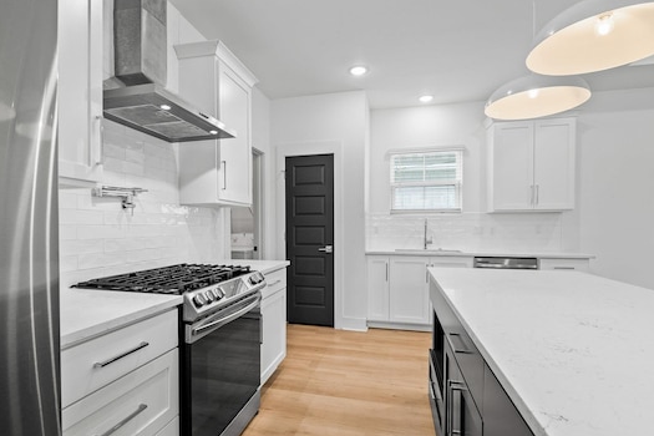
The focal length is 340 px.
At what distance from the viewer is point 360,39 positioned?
118 inches

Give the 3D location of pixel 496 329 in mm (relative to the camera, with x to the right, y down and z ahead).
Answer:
(500, 332, 1017)

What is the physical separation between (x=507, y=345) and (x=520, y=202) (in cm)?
371

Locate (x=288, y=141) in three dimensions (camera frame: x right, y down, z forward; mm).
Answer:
(-505, -974, 4330)

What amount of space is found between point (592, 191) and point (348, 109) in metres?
3.08

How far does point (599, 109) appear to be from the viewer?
414 cm

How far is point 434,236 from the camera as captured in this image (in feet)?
15.0

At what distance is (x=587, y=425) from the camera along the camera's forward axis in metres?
0.52

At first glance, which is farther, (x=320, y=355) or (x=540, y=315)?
(x=320, y=355)

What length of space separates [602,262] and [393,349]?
278 cm

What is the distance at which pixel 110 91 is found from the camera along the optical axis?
1710mm

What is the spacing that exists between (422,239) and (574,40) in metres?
3.37

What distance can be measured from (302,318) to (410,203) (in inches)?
83.1

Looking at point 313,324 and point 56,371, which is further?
point 313,324

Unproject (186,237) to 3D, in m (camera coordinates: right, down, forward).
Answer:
(-1.10, 0.15, 2.59)

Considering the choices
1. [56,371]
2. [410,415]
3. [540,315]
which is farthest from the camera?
[410,415]

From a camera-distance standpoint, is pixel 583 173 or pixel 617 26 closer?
pixel 617 26

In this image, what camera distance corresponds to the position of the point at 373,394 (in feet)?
8.37

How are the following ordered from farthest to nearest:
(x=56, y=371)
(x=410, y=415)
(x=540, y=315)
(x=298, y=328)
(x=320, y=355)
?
(x=298, y=328) > (x=320, y=355) > (x=410, y=415) > (x=540, y=315) > (x=56, y=371)

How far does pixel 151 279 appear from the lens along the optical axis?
1734mm

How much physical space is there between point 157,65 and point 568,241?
468 centimetres

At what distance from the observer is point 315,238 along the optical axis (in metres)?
4.24

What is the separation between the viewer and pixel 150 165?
224 centimetres
